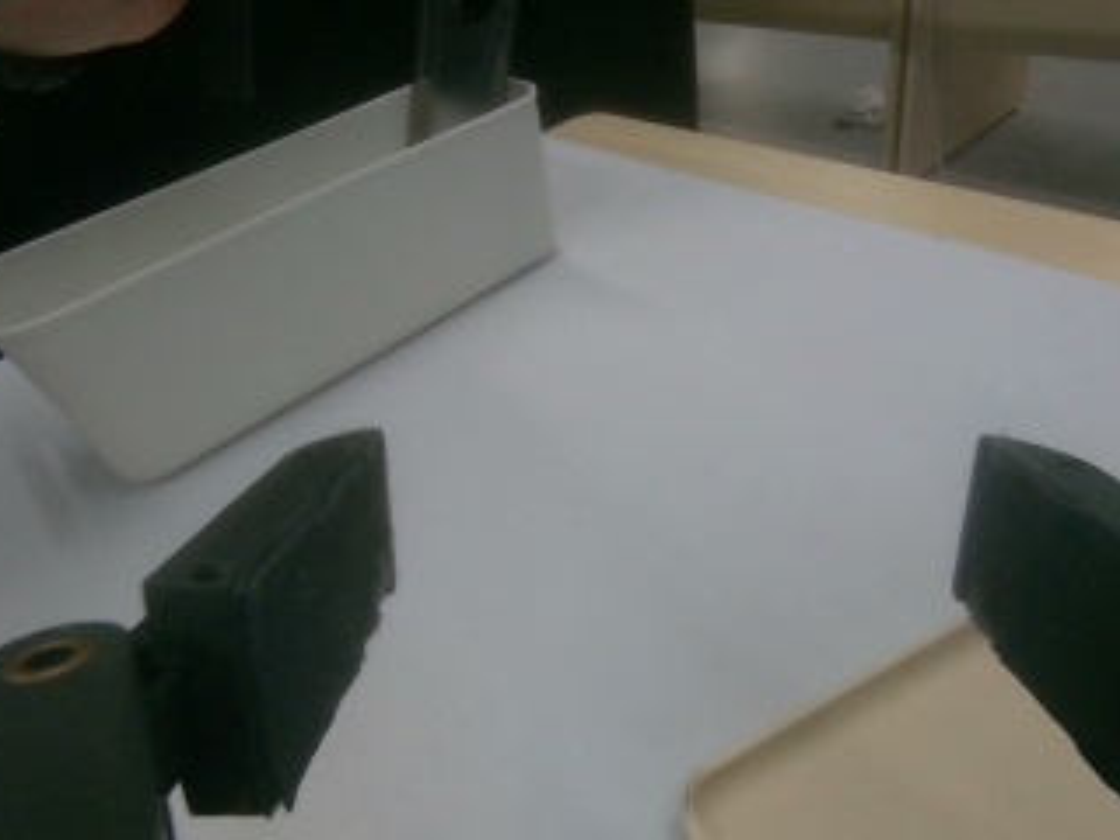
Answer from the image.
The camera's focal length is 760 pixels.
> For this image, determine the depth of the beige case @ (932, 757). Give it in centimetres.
20.7 centimetres
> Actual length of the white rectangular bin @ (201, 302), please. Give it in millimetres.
258 millimetres
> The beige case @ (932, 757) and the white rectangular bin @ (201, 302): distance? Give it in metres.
0.324 metres
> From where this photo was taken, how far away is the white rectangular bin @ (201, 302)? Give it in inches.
12.9 inches
